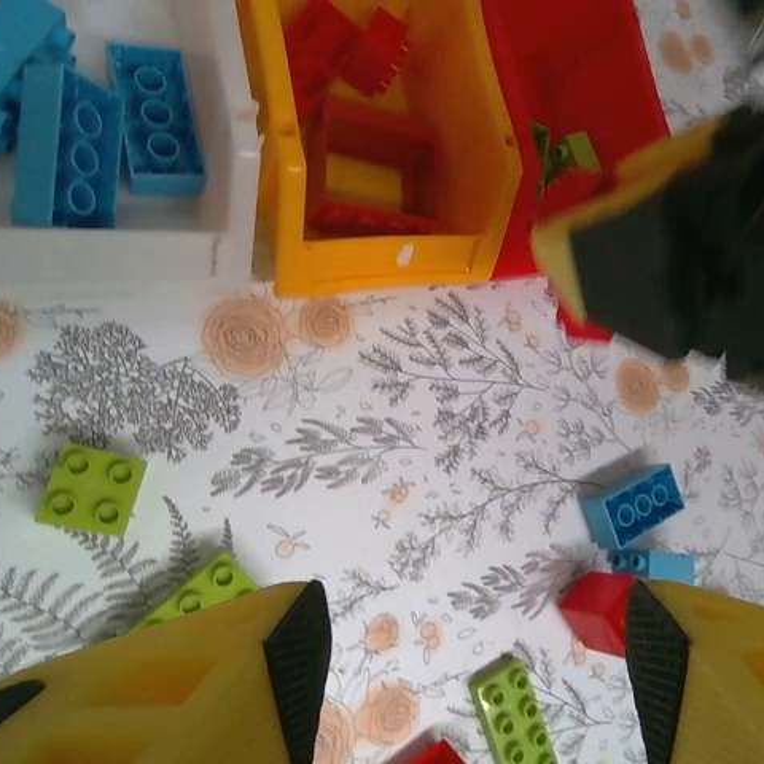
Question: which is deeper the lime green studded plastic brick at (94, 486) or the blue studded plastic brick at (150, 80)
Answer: the blue studded plastic brick

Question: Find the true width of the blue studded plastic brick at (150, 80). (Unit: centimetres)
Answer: ~3.0 centimetres

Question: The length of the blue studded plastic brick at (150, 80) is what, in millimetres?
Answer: ~67 millimetres

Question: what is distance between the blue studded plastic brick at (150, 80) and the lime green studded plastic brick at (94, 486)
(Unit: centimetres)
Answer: ~18.4 centimetres

